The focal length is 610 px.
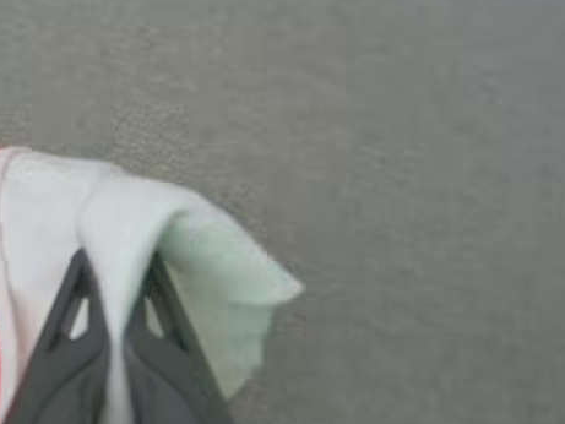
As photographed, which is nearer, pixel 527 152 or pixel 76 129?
pixel 76 129

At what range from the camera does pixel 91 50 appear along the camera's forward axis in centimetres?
25.6

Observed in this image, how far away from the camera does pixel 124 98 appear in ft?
0.825

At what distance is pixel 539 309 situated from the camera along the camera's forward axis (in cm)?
26.9

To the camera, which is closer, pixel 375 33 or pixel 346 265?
pixel 346 265

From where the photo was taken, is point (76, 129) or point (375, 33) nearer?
point (76, 129)

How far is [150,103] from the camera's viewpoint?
254 millimetres

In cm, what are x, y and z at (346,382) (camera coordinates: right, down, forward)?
(2.2, 6.3, 23.4)

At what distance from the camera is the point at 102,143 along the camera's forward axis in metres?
0.240

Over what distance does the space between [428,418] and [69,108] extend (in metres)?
0.184

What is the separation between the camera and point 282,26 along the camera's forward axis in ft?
0.951

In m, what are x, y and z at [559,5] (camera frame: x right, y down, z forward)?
(0.134, -0.103, 0.348)

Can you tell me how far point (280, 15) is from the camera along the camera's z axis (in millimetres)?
292

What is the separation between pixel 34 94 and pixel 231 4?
0.103 metres

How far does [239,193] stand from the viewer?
0.819ft

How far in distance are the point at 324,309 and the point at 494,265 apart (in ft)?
0.244

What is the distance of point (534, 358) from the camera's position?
0.260m

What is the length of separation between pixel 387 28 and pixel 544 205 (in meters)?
0.104

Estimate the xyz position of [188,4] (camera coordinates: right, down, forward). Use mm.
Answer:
(-43, -97, 280)

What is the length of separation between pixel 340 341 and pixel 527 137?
13.2 centimetres

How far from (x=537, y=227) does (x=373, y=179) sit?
0.231 ft
